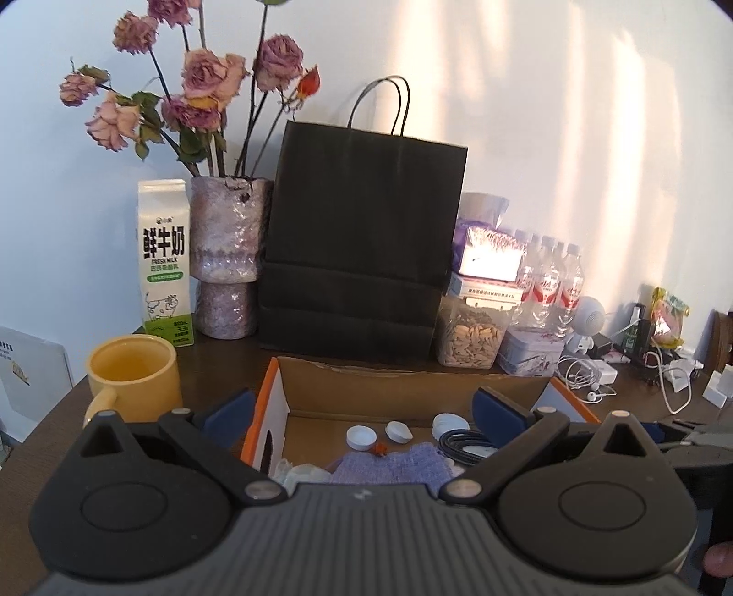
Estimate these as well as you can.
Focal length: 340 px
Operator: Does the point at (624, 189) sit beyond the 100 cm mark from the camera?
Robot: No.
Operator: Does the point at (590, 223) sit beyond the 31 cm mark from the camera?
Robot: Yes.
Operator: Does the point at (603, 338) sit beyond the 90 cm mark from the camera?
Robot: No.
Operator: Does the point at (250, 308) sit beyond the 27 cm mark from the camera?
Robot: Yes.
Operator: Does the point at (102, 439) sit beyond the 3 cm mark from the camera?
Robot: Yes.
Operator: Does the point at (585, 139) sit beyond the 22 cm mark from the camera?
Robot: Yes.
